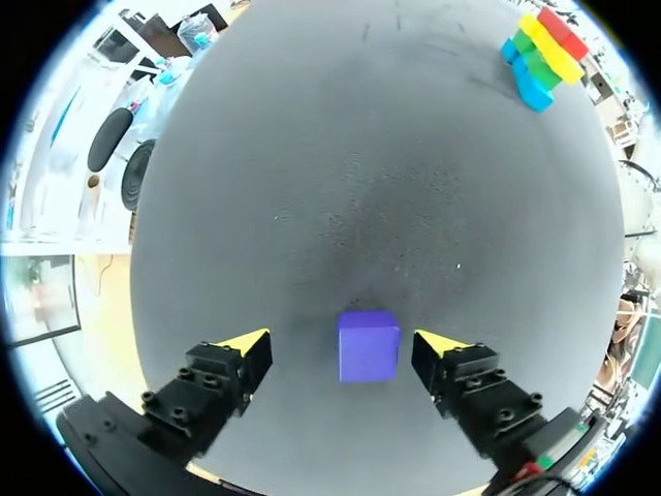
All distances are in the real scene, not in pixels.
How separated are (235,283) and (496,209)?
18.6cm

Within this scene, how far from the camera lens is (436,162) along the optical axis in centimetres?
12.6

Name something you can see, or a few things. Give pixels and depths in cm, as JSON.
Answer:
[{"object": "purple cube", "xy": [369, 346], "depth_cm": 9.7}]

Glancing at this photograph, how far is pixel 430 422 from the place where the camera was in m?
0.125

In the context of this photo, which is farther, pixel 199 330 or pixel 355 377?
pixel 199 330

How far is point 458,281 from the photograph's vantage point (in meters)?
0.125

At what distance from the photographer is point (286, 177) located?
129 mm

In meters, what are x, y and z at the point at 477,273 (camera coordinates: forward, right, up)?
(0.124, 0.091, -0.014)

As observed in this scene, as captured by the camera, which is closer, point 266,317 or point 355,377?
point 355,377

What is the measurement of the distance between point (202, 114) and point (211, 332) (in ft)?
0.587

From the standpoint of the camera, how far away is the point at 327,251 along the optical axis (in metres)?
0.128

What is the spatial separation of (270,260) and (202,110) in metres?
0.151

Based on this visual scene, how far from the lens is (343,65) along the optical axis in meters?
0.128

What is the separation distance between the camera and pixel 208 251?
13.0 centimetres

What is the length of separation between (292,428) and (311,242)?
5.78 inches

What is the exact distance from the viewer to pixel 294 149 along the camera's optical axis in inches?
5.06

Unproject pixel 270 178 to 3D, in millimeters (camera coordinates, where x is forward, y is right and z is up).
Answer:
(129, -45, 48)
